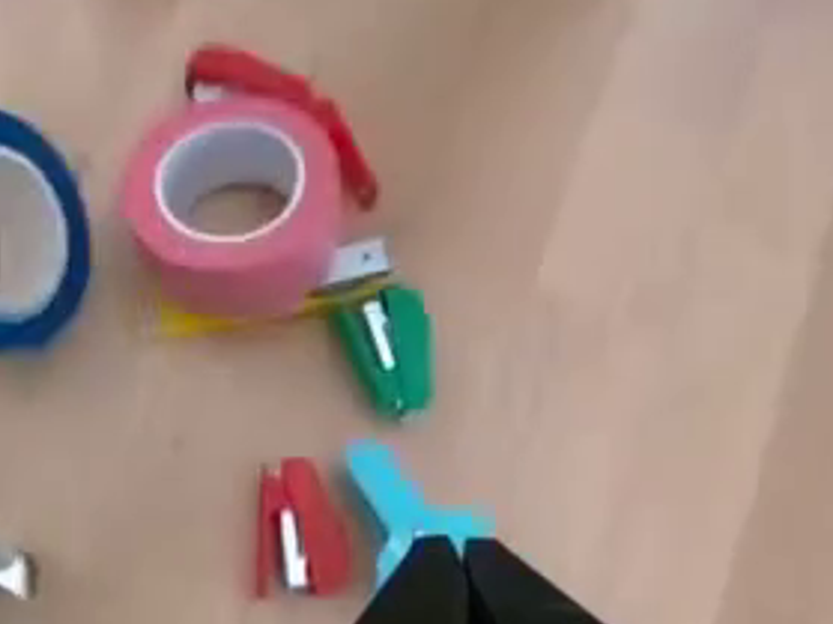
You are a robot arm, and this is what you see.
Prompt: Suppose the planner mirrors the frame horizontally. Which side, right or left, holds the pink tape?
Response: right

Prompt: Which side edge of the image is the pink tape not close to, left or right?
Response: right

